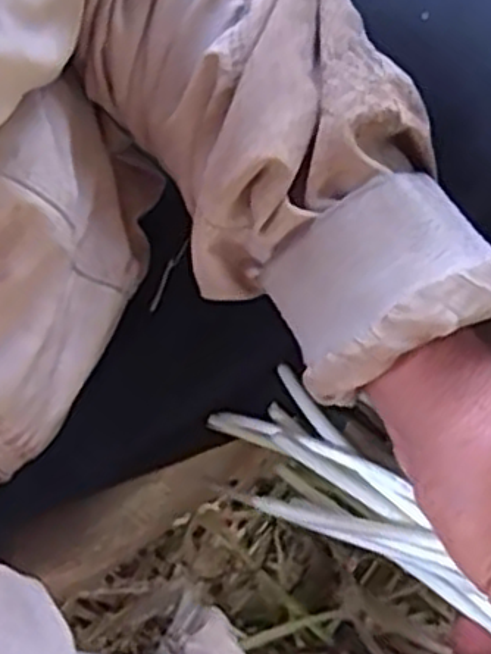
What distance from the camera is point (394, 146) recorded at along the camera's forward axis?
1.077ft

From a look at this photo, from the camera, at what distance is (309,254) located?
0.32m

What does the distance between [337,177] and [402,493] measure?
13.1cm

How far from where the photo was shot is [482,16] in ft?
1.11

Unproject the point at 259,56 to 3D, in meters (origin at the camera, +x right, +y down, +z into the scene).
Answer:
(0.005, -0.093, 0.302)

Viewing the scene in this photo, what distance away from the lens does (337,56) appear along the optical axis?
30.8 centimetres

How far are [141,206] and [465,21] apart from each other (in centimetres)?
15.1

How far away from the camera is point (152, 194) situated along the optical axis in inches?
14.86

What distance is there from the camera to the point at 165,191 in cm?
38.1

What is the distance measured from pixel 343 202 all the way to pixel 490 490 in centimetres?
10.5

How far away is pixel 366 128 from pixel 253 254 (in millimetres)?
68

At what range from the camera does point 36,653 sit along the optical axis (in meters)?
0.31

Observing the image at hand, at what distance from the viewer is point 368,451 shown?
368mm

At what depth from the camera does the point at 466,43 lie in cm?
33.8

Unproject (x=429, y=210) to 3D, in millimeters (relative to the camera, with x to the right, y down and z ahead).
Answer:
(65, -41, 315)

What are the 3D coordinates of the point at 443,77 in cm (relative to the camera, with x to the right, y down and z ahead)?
(7.6, -9.6, 33.6)
